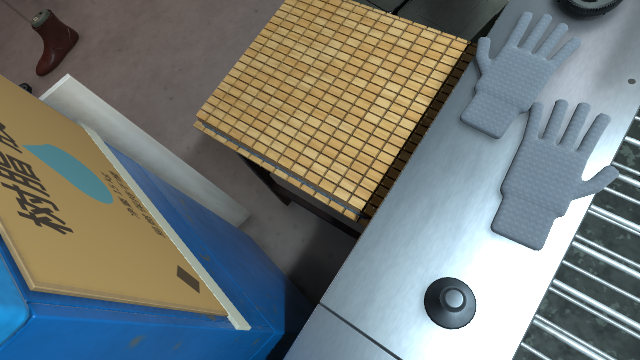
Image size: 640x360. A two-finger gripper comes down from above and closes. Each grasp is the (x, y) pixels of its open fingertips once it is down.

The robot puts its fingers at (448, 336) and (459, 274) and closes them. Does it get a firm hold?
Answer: Yes

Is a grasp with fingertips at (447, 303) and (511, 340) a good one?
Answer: No

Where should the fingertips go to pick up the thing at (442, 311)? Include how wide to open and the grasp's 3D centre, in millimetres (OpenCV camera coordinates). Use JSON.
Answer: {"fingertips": [[423, 278], [477, 330]], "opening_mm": 89, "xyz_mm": [170, 163, 529]}

